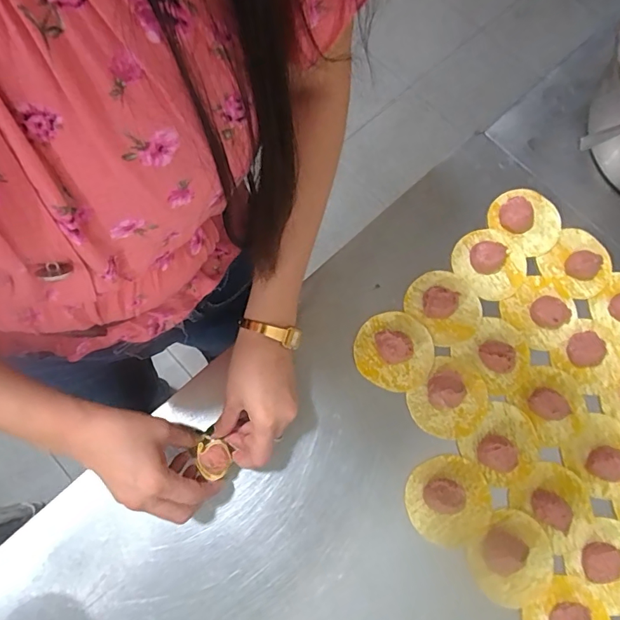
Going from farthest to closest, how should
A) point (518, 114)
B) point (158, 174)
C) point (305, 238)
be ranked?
point (518, 114) > point (305, 238) > point (158, 174)

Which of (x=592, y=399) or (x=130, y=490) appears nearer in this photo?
(x=130, y=490)

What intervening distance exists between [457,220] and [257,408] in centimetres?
32.2

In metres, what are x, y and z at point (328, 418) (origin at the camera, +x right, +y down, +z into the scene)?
(0.019, 0.112, 0.461)

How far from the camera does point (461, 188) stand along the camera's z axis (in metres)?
0.544

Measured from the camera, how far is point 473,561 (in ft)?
1.408

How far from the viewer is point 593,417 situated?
46.9 centimetres

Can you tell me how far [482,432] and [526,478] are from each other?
0.199 ft

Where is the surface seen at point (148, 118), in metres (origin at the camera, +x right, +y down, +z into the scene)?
(-0.063, -0.075, 0.174)

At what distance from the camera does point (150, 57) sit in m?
0.162

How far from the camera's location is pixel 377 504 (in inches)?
17.33

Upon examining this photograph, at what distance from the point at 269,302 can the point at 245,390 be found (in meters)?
0.081

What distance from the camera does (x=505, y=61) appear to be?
1651mm

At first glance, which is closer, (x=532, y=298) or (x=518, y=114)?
(x=532, y=298)

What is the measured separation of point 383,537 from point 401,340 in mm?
192

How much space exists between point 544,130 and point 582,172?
7.4 centimetres

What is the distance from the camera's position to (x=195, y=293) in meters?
0.393

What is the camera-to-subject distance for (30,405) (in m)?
0.328

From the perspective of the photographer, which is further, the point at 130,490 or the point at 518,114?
the point at 518,114

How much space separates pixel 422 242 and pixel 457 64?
1524 millimetres

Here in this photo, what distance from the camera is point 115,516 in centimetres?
43.0

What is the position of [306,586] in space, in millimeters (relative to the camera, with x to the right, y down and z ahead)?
(-3, 258, 417)

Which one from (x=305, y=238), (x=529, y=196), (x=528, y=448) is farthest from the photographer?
(x=529, y=196)
